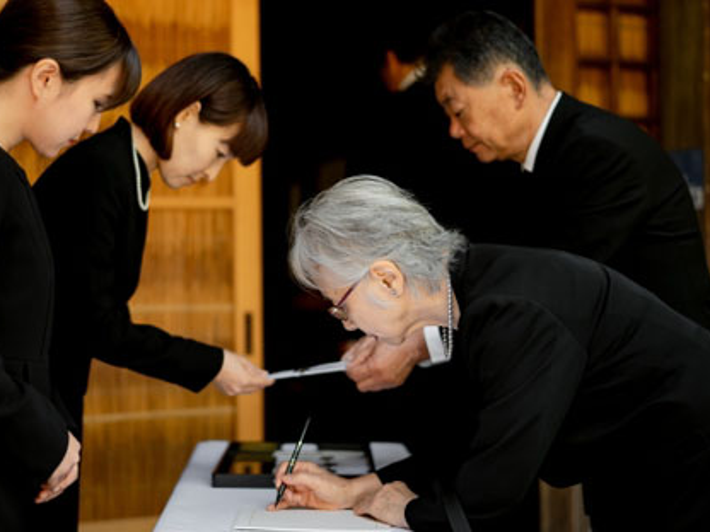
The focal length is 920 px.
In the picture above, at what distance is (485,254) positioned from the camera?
144 cm

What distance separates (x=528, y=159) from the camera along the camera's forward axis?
2.39 m

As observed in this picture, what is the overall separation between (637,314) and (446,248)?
308 millimetres

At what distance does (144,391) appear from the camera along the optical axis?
3.40m

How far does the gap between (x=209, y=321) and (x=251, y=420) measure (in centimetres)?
42

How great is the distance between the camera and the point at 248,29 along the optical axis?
3468 millimetres

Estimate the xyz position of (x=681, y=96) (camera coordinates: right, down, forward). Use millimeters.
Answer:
(1308, -681, 3765)

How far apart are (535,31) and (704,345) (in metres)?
2.38

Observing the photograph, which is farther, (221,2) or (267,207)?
(267,207)

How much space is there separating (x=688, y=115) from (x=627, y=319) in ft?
8.51

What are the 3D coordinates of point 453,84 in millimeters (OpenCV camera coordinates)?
(256, -476, 2423)

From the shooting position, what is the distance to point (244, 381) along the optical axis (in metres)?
2.08

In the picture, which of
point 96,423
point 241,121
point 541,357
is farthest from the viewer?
point 96,423

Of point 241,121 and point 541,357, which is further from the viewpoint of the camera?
point 241,121

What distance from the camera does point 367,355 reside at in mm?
2101

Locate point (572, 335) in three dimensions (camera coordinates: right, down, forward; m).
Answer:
(0.31, 0.10, 1.34)

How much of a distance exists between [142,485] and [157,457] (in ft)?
0.37

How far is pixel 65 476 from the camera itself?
52.1 inches

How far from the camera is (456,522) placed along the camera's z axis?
4.30 feet

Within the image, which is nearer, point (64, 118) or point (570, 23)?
point (64, 118)

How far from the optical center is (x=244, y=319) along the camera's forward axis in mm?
3516

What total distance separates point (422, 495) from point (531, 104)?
1224 millimetres

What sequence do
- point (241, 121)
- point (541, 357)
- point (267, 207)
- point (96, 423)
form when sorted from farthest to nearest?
point (267, 207) → point (96, 423) → point (241, 121) → point (541, 357)
